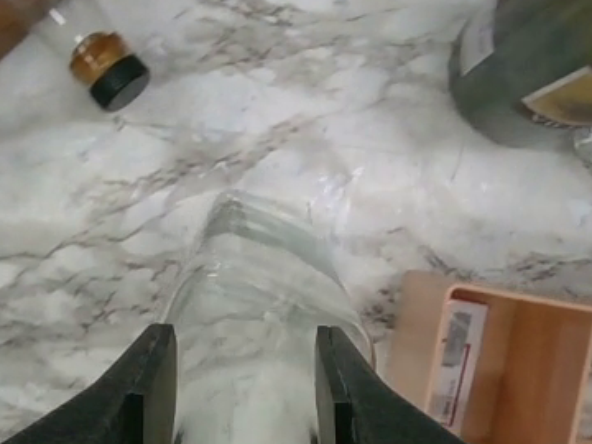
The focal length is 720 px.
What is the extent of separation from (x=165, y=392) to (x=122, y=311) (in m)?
0.252

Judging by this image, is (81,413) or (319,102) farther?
(319,102)

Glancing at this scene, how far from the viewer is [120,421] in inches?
3.68

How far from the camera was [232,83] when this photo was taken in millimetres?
371

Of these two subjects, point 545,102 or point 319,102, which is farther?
point 319,102

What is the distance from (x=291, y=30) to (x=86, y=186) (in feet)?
0.438

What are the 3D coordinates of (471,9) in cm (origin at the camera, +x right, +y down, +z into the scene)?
(9.1, -11.1, 37.7)

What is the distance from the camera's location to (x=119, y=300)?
0.367 meters

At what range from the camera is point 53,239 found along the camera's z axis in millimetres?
366

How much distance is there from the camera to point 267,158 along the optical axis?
0.372 m

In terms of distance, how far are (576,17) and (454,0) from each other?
157 millimetres

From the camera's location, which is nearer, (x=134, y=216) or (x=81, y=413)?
(x=81, y=413)

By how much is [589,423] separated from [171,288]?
231mm

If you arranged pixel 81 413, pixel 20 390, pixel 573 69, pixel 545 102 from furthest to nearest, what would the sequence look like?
pixel 20 390, pixel 545 102, pixel 573 69, pixel 81 413

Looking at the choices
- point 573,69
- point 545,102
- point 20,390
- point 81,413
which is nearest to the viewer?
point 81,413

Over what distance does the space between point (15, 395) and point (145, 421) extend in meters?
0.291

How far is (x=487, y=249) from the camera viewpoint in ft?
1.237

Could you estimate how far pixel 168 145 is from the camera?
0.369 meters

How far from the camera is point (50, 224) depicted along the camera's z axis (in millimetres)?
366

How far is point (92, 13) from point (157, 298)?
143 millimetres

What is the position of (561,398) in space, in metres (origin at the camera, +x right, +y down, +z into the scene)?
(0.111, 0.074, 0.299)

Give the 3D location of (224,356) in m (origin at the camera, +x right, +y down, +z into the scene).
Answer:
(-0.015, 0.029, 0.152)

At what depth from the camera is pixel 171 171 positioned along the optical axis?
369 mm
